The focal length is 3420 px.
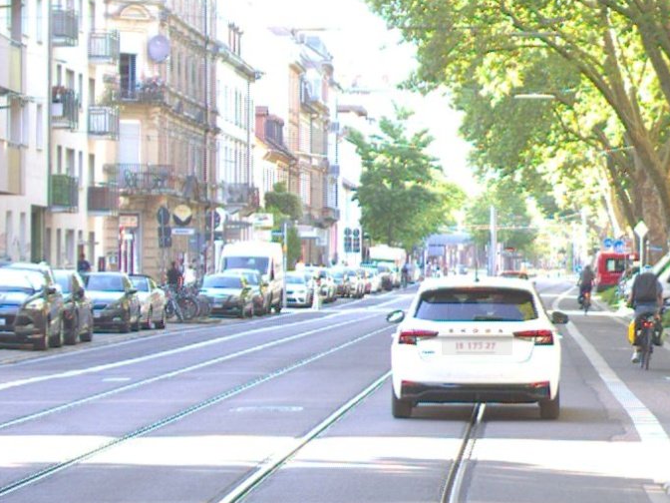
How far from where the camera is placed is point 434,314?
33723 mm

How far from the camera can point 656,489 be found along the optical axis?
24.5 m

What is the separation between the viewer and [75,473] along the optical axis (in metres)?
25.0

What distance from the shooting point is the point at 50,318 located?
65984mm
